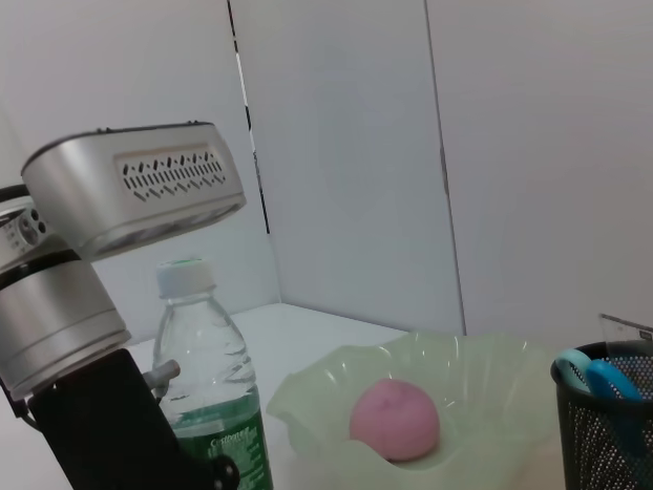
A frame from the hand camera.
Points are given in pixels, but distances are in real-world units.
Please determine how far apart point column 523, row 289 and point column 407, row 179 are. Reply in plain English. In the real scene, point column 523, row 289 and point column 407, row 179 are separated by 7.1 in, point to point.
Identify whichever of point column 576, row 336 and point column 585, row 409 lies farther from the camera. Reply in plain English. Of point column 576, row 336 and point column 585, row 409, the one sitting further away is point column 576, row 336.
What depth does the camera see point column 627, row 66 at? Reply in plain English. The estimated depth of point column 627, row 66 from the camera is 18.8 in.
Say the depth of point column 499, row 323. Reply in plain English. The camera depth at point column 499, row 323 is 25.3 in.
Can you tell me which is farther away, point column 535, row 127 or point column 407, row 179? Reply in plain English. Ranking point column 535, row 127 and point column 407, row 179 by depth, the farther comes out as point column 407, row 179.
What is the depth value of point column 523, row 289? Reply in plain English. From where the picture was taken, point column 523, row 289 is about 23.9 in away.
